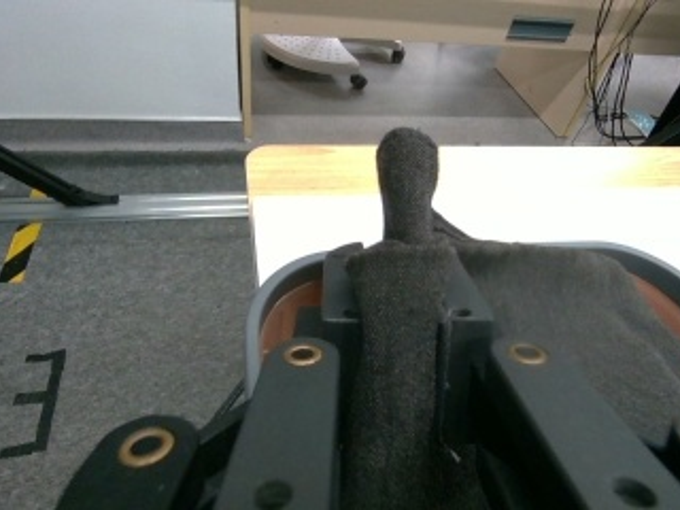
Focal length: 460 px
* **the spot at x=79, y=228 range from camera (centimetres):** 110.8
* **camera-to-spot at x=519, y=24 distance (centimetres):** 137.6
* **camera-to-spot at x=196, y=32 distance (centimetres):** 117.7
* **point-to-point distance the spot at x=519, y=24–the spot at x=209, y=226 (centimetres):** 108.8
* **measured depth of the spot at x=128, y=217 (centimetres):** 115.3
* **the spot at x=79, y=228 ↔ the spot at x=175, y=162 distance (centimetres):** 33.3
* **line length the spot at x=43, y=113 to the spot at x=196, y=32 (centimetres):** 47.9
* **the spot at x=209, y=226 range from camera (centimetres):** 116.9
